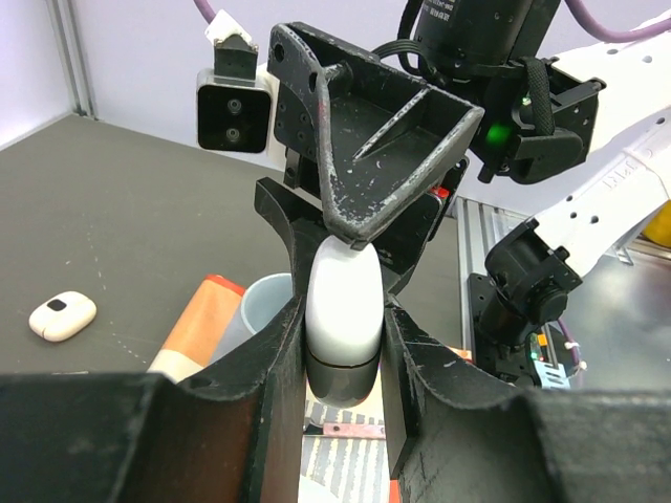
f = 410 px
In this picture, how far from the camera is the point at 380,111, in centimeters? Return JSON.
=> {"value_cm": 17.2}
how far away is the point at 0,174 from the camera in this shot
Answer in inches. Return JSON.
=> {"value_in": 22.3}
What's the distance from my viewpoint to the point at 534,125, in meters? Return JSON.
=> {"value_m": 0.256}
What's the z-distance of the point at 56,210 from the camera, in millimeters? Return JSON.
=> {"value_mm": 535}
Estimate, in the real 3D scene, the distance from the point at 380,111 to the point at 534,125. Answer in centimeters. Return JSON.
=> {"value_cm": 13.6}
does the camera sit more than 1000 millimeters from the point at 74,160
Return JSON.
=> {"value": false}
